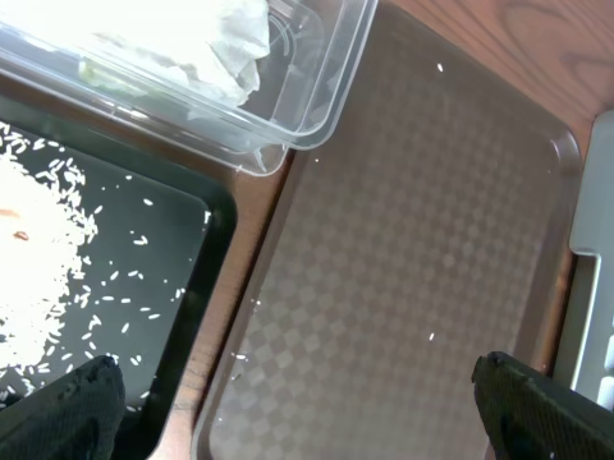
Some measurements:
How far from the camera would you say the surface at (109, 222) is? 26.8 centimetres.
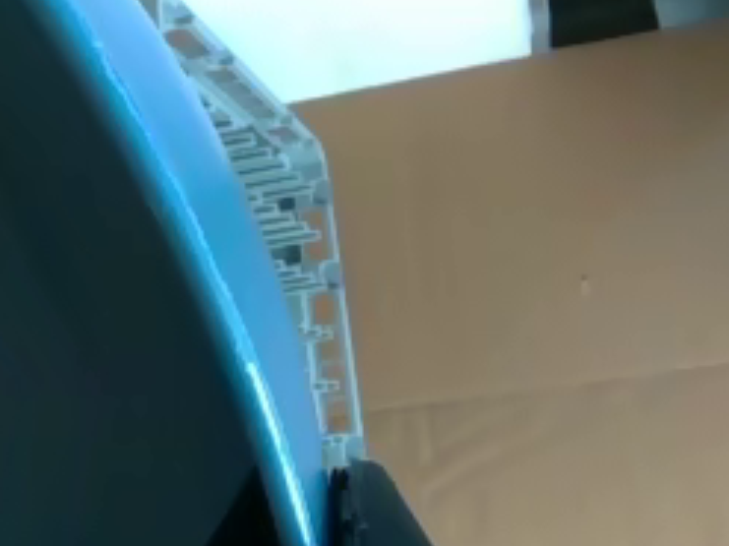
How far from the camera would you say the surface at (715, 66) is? 115.9 centimetres.
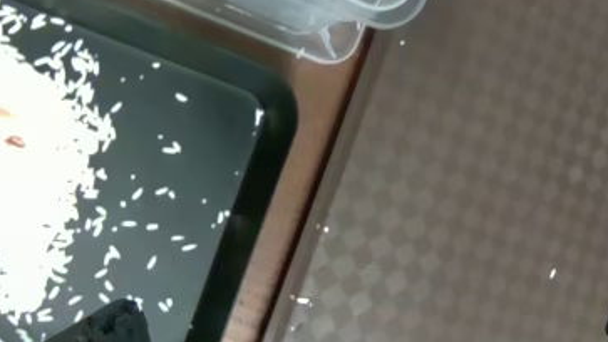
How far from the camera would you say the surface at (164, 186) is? 29.1 centimetres.
